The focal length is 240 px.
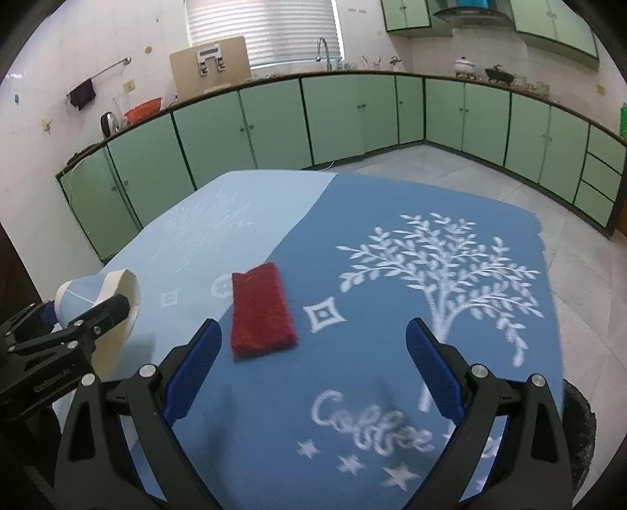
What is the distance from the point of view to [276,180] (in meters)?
0.397

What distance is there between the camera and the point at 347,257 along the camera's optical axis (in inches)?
8.94

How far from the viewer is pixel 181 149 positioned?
119.4cm

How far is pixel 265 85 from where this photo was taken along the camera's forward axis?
48.07 inches

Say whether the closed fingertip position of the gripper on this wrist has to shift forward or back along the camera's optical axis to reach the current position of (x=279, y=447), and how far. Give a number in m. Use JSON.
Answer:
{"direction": "back", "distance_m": 0.021}

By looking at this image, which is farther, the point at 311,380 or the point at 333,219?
the point at 333,219

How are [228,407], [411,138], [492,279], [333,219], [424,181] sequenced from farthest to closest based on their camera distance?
[411,138] > [424,181] > [333,219] > [492,279] > [228,407]

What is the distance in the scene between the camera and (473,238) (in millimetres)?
221

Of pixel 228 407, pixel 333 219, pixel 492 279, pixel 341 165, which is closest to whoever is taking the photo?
pixel 228 407

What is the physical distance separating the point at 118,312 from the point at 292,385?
0.416 ft

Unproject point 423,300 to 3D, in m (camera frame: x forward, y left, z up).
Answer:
(0.176, -0.087, -0.035)

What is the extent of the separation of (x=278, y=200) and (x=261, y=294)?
0.185 m

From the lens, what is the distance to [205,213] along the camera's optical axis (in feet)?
1.139

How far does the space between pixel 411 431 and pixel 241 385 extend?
0.114m

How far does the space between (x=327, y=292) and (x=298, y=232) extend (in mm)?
97

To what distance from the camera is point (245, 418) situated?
0.124 meters

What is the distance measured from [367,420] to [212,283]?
0.614 feet

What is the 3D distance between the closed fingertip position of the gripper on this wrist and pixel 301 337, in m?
0.047

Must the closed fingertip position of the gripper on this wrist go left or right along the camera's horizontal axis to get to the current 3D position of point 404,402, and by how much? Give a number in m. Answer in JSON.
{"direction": "right", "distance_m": 0.054}

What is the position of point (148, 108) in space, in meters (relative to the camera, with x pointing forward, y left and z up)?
(0.943, 0.967, 0.863)

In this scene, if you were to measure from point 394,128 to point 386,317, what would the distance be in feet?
7.154

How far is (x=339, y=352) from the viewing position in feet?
0.509

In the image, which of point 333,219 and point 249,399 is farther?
point 333,219

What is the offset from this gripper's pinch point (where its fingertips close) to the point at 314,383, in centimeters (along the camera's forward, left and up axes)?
(1.1, 0.2, -4.5)

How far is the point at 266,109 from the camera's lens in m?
1.319

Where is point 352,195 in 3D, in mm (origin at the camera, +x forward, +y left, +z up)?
(318, -51, 84)

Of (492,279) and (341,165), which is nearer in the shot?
(492,279)
